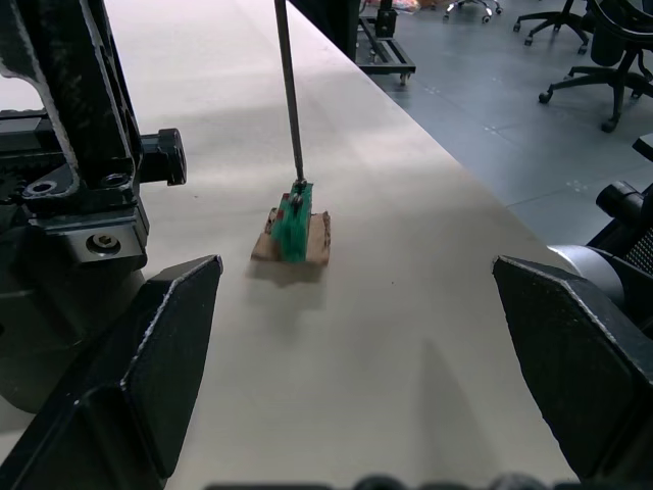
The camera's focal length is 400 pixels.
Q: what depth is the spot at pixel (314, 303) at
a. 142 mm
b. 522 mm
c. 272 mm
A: a
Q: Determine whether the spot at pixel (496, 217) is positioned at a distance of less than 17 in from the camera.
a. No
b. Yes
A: b
